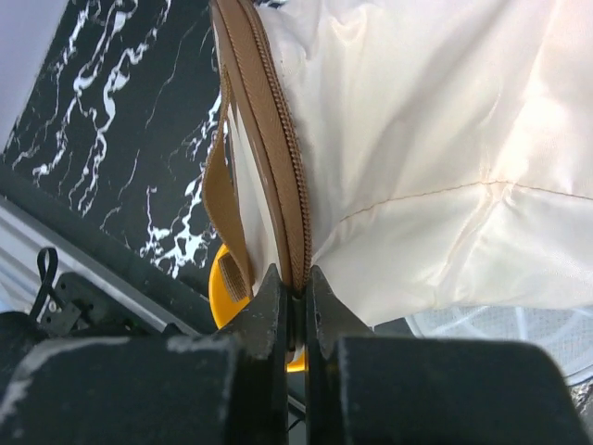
Operator: The brown zipper at (x=278, y=167) and the surface at (x=77, y=238): which one is nearer to the camera?
1. the brown zipper at (x=278, y=167) 2. the surface at (x=77, y=238)
Robot: 1.
Operator: In this image, is the surface at (x=184, y=273) over 200 millimeters away from the camera?
1. Yes 2. No
Robot: 1.
Operator: distance from camera to the surface at (x=157, y=333)?
1. 161 millimeters 2. 345 millimeters 3. 1583 millimeters 4. 739 millimeters
Robot: 2.
